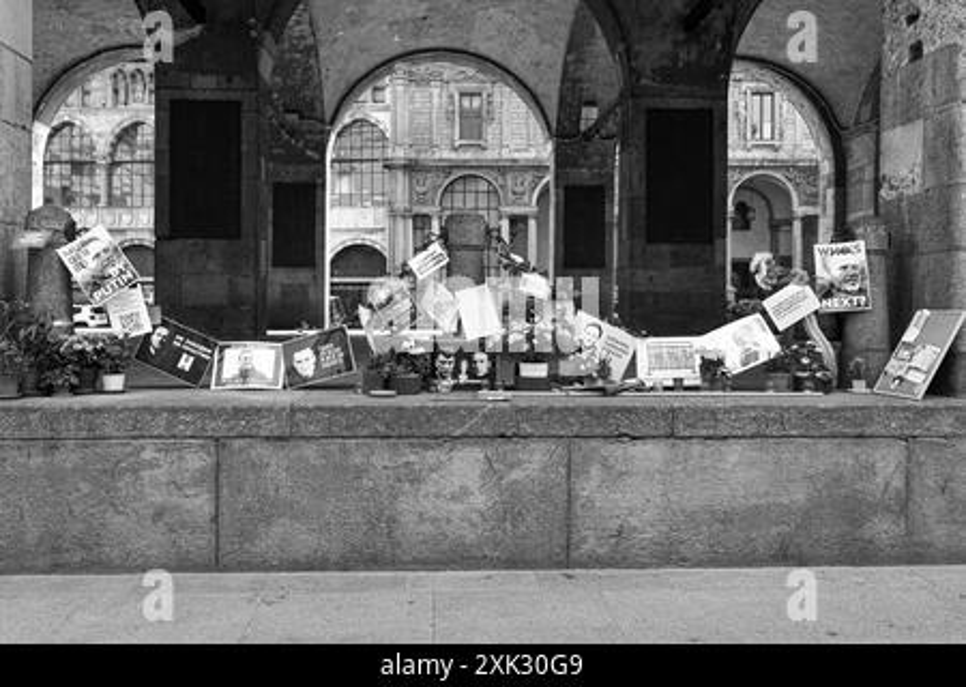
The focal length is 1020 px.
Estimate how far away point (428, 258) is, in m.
6.84
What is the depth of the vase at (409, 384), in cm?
621.9
